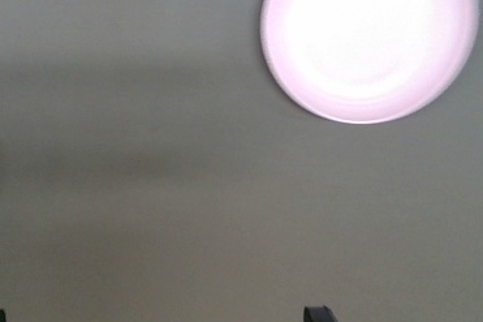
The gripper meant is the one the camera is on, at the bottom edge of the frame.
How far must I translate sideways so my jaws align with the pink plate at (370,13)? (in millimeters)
Right: 191 millimeters.
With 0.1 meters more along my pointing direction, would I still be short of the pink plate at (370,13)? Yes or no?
Yes.
